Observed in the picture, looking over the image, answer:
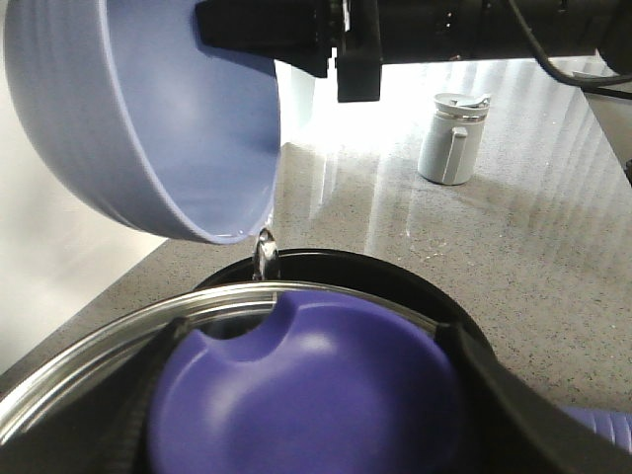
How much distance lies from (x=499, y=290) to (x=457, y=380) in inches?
19.44

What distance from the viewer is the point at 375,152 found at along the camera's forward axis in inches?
33.81

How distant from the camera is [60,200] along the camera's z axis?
0.40 m

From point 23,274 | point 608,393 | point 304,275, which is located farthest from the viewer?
point 608,393

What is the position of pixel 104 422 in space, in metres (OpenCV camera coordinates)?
(-0.028, 0.027, 0.064)

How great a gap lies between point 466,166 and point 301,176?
25.5 cm

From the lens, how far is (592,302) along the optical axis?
542mm

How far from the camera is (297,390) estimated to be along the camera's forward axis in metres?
0.09

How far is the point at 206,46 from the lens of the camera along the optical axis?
26.9cm

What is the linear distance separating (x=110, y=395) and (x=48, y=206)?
364mm

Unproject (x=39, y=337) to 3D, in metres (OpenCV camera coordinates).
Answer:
(-0.232, 0.101, 0.412)

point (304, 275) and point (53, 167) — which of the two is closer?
point (53, 167)

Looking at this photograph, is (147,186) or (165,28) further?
(165,28)

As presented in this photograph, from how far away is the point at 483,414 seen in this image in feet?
0.26

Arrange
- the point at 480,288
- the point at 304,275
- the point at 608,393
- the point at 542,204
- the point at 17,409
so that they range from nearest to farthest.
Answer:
the point at 17,409, the point at 304,275, the point at 608,393, the point at 480,288, the point at 542,204

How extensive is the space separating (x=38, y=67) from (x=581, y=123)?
3.911ft

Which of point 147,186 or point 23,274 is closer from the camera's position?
point 147,186

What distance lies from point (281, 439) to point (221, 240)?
0.15 m

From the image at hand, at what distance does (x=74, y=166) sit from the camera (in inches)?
7.15

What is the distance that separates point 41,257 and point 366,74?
0.32 m

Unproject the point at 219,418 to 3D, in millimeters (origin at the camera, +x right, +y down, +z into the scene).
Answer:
(-16, 32, 79)

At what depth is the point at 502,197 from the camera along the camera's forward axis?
0.75 m

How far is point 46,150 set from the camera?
0.19 meters
